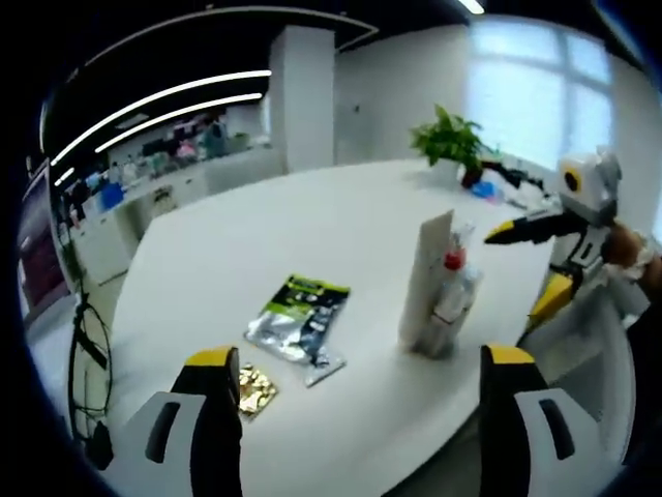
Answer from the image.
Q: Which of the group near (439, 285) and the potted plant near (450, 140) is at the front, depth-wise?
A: the group
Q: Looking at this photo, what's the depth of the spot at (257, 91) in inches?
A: about 144.2 in
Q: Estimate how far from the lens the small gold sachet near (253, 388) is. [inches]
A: about 8.4 in
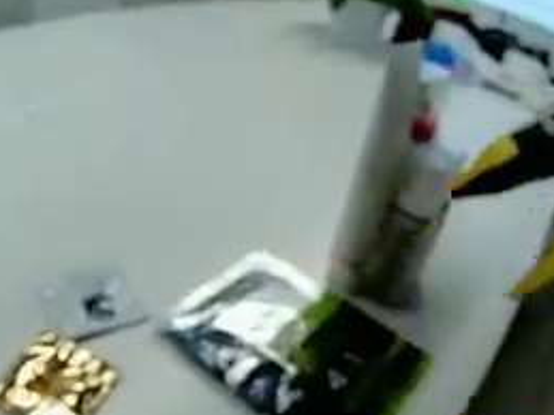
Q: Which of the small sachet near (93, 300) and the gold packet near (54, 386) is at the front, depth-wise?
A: the gold packet
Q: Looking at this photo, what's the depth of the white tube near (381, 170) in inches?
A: about 10.8 in
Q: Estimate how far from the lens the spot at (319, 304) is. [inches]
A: about 12.5 in
